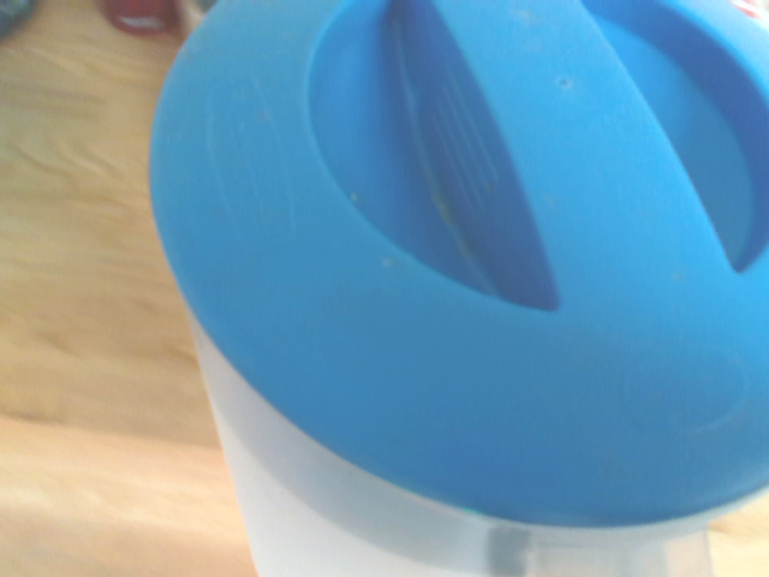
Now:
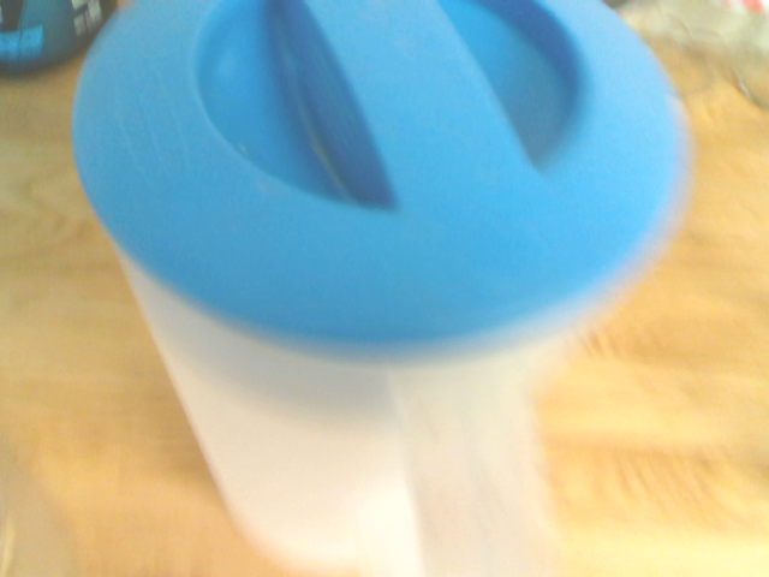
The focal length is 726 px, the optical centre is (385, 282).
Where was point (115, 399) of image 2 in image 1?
[24, 285]
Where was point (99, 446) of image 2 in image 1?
[10, 314]
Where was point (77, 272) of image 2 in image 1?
[5, 200]
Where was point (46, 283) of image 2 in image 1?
out of view
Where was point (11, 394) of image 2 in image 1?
out of view
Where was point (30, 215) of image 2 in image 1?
out of view
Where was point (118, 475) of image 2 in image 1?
[22, 332]
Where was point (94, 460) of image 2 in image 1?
[6, 322]
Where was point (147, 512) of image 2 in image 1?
[39, 355]
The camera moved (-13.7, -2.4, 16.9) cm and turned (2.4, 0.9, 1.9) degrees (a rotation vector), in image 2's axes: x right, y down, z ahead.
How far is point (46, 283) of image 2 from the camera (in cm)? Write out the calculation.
Same point in image 1: out of view, so can't triangulate
Depth by eye ≈ 38.6 cm
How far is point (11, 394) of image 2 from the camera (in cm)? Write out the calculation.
Same point in image 1: out of view, so can't triangulate
Depth by eye ≈ 35.3 cm
